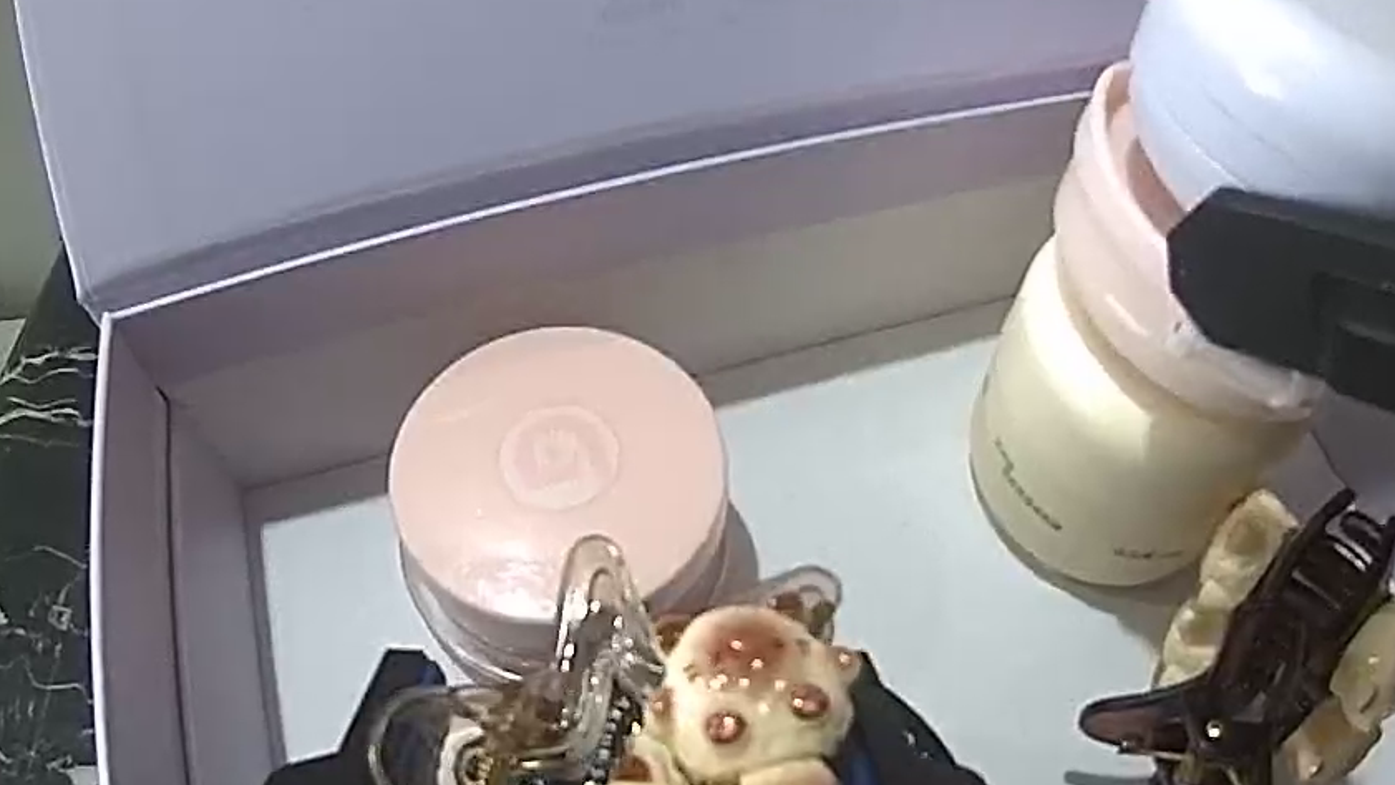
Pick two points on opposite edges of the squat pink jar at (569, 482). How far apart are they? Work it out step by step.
Real size ≈ 5.0 cm
Edge pixels: (396, 536), (723, 435)
Size in the image = √((723 - 396)² + (536 - 435)²) = 342 px
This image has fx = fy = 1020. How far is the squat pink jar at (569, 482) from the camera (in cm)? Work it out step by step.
Distance = focal length × real size / size in the image = 1020 × 5.0 / 342 = 14.9 cm
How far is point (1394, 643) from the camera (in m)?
0.106
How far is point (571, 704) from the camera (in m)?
0.100
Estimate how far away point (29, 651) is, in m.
0.172
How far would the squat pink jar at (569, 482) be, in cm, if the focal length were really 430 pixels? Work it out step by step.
Distance = focal length × real size / size in the image = 430 × 5.0 / 342 = 6.3 cm
